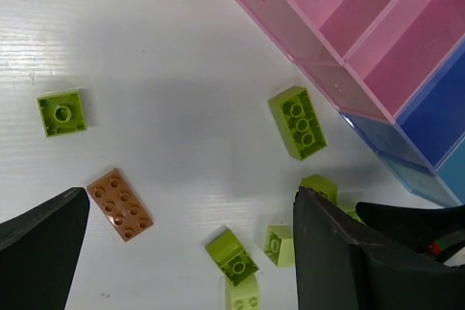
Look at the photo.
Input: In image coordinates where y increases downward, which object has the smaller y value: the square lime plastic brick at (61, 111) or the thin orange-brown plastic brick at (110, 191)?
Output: the square lime plastic brick
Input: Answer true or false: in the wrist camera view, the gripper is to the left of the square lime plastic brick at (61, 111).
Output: false
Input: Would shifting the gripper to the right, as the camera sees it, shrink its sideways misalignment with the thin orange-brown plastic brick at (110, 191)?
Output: no
